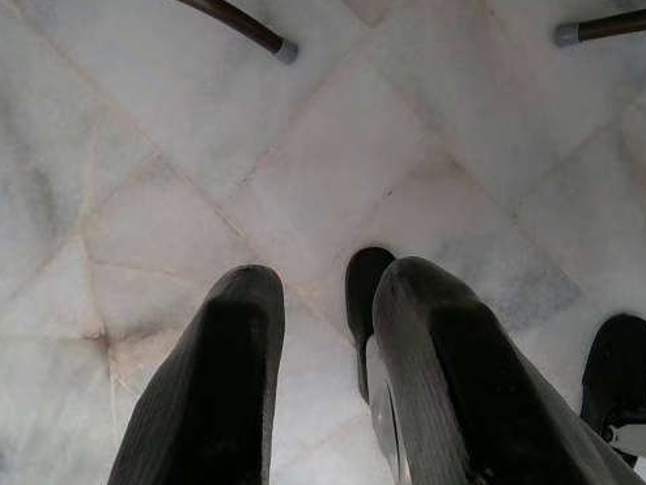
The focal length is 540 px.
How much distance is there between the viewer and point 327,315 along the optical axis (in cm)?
67.2

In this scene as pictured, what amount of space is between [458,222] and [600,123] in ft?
0.702

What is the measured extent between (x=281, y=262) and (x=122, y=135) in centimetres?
26.0

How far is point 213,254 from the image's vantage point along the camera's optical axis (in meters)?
0.669

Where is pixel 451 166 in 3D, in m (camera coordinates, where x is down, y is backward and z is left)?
(-0.093, -0.673, -0.158)

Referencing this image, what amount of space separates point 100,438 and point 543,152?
0.668 meters

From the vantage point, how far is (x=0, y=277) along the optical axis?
672 mm

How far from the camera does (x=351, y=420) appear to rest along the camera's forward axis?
67.2cm

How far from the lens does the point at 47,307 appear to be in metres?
0.673

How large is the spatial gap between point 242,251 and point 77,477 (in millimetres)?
366

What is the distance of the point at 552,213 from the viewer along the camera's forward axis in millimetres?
676

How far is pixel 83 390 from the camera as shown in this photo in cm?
67.4

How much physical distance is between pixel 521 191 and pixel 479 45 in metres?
0.188

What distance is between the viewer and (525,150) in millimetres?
676

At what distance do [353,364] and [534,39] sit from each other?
459mm

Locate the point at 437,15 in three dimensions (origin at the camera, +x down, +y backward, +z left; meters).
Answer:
(-0.281, -0.673, -0.140)

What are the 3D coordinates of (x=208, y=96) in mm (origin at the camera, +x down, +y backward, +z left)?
(-184, -668, 144)

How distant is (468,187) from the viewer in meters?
0.674
